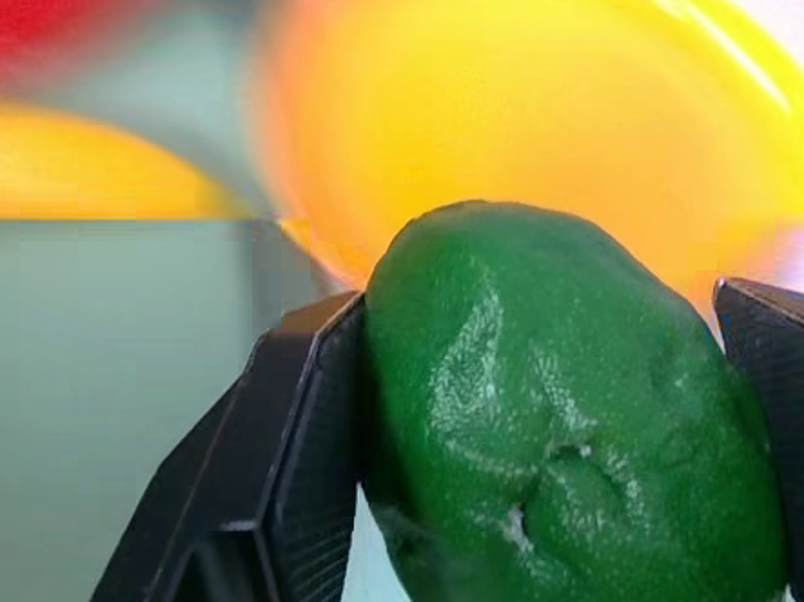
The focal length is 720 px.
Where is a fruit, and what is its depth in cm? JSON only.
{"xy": [567, 454], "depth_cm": 7.0}
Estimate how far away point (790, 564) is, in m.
0.076
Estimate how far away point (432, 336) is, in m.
0.078
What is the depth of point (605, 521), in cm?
6.8
